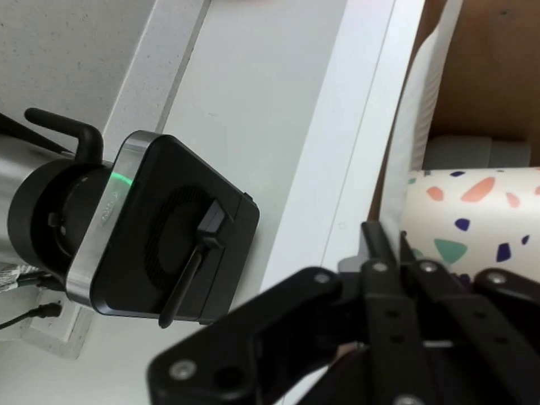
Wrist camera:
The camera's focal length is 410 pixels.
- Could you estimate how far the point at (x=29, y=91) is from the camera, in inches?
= 24.8
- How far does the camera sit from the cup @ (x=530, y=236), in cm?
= 15.5
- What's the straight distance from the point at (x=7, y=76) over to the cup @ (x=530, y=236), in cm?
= 66.1
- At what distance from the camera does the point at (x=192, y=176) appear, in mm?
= 436
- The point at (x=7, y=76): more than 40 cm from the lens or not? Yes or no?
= yes
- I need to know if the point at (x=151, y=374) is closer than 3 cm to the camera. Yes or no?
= no
